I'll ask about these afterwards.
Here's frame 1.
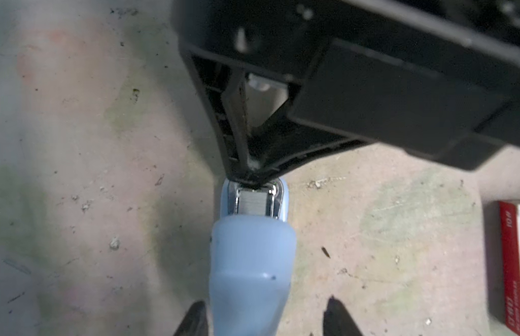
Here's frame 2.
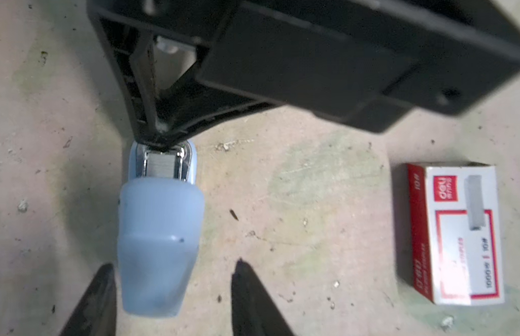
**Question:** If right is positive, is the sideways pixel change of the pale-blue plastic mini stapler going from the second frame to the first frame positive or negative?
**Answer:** positive

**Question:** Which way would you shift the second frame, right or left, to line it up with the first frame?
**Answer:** right

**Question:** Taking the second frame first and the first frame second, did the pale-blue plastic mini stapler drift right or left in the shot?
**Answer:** right

